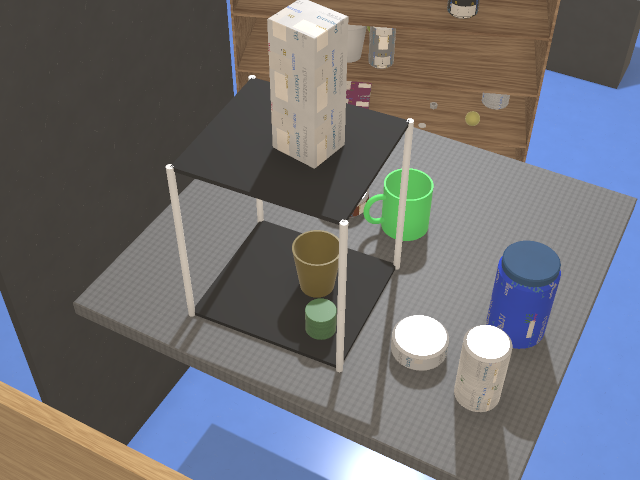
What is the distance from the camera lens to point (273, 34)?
1066mm

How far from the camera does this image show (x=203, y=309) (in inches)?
54.16

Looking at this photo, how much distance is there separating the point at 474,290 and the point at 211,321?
424 mm

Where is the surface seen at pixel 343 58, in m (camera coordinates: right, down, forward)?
(0.029, -0.227, 1.097)

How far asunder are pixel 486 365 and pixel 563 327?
9.84 inches

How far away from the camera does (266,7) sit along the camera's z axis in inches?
85.73

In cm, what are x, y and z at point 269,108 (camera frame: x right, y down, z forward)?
(-7.3, -18.9, 126.1)

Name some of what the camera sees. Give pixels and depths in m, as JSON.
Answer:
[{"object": "box", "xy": [308, 80], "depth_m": 1.073}, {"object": "can", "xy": [482, 368], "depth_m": 1.175}]

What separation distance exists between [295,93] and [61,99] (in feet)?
1.65

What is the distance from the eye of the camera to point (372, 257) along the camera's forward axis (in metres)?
1.46

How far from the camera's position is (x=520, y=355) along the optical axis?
52.06 inches

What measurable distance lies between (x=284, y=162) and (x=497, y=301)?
38.3 cm

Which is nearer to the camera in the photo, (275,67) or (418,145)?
(275,67)

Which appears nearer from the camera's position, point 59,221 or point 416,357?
point 416,357

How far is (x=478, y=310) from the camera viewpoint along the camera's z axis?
1.39m

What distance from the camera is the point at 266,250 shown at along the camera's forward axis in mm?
1469

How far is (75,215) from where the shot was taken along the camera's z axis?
1.56 meters

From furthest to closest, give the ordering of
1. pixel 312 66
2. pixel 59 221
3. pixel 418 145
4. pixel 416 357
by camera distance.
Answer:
pixel 418 145 > pixel 59 221 > pixel 416 357 > pixel 312 66
